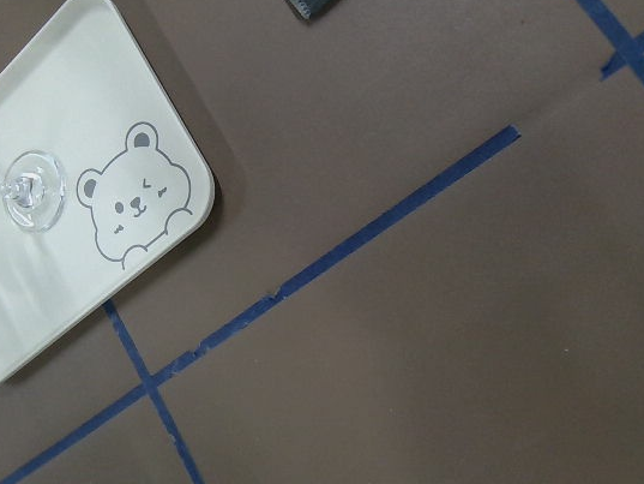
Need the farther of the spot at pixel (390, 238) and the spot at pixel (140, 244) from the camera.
the spot at pixel (140, 244)
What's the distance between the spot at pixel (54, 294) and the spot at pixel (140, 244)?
~100 mm
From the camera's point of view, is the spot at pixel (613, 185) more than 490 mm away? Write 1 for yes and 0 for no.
0
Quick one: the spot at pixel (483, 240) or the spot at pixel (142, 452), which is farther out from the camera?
the spot at pixel (142, 452)
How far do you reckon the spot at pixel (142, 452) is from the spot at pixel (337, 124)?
~294 mm
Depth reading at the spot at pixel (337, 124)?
~377 mm
